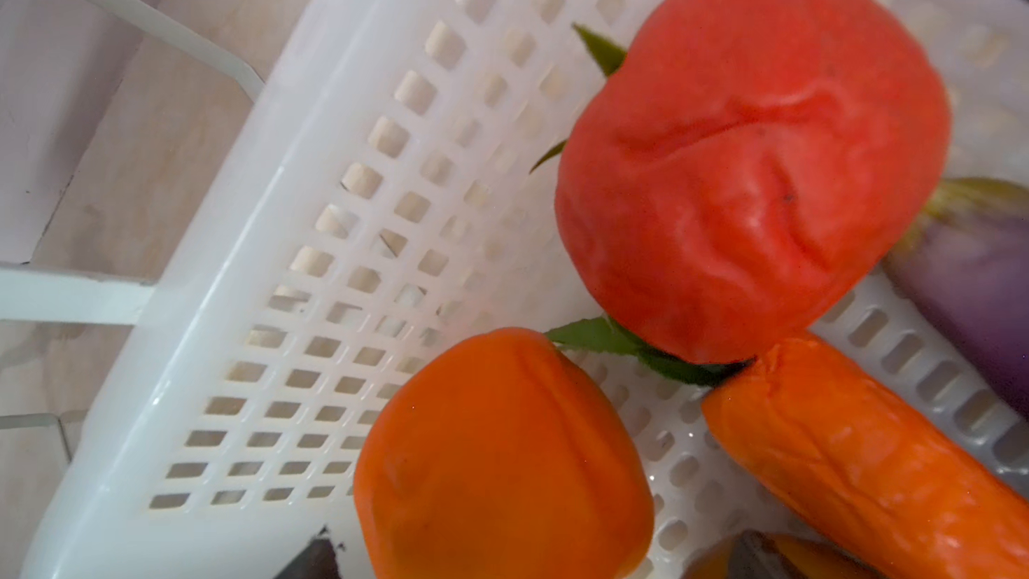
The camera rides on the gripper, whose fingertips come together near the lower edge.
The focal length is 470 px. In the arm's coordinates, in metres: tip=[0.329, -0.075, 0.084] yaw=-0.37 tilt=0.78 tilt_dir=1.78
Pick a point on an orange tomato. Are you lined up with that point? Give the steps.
Orange tomato: pixel (503, 494)
Where the gripper would land, going straight down: (527, 560)
Gap right in the picture: about -0.004 m
Gap up in the picture: about 0.012 m
Picture right, in the arm's axes = (cos(yaw), sin(yaw)) = (cos(-0.37), sin(-0.37)) = (0.932, -0.362)
Picture up, in the arm's axes = (-sin(yaw), cos(yaw)) = (0.362, 0.932)
Move = gap right * picture right + gap up * picture up = -0.004 * (0.932, -0.362) + 0.012 * (0.362, 0.932) = (0.001, 0.013) m
Target = tip + move = (0.329, -0.075) + (0.001, 0.013) = (0.330, -0.062) m
Length of the move = sqrt(0.001^2 + 0.013^2) = 0.013 m
Lined up (within 0.02 m)? 0.013 < 0.02, so yes
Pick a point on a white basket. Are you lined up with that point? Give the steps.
White basket: pixel (372, 243)
Where the gripper would land, going straight down: (527, 560)
Gap right in the picture: about -0.035 m
Gap up in the picture: about 0.063 m
Picture right, in the arm's axes = (cos(yaw), sin(yaw)) = (cos(-0.37), sin(-0.37)) = (0.932, -0.362)
Picture up, in the arm's axes = (-sin(yaw), cos(yaw)) = (0.362, 0.932)
Move = gap right * picture right + gap up * picture up = -0.035 * (0.932, -0.362) + 0.063 * (0.362, 0.932) = (-0.010, 0.071) m
Target = tip + move = (0.329, -0.075) + (-0.010, 0.071) = (0.319, -0.004) m
Length of the move = sqrt((-0.010)^2 + 0.071^2) = 0.072 m
Lined up (within 0.02 m)? 0.072 >= 0.02, so no
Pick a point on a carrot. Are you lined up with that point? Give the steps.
Carrot: pixel (839, 447)
Where the gripper would land, going straight down: (527, 560)
Gap right in the picture: about 0.057 m
Gap up in the picture: about 0.021 m
Picture right, in the arm's axes = (cos(yaw), sin(yaw)) = (cos(-0.37), sin(-0.37)) = (0.932, -0.362)
Picture up, in the arm's axes = (-sin(yaw), cos(yaw)) = (0.362, 0.932)
Move = gap right * picture right + gap up * picture up = 0.057 * (0.932, -0.362) + 0.021 * (0.362, 0.932) = (0.061, -0.001) m
Target = tip + move = (0.329, -0.075) + (0.061, -0.001) = (0.390, -0.076) m
Length of the move = sqrt(0.061^2 + (-0.001)^2) = 0.061 m
Lined up (within 0.02 m)? 0.061 >= 0.02, so no
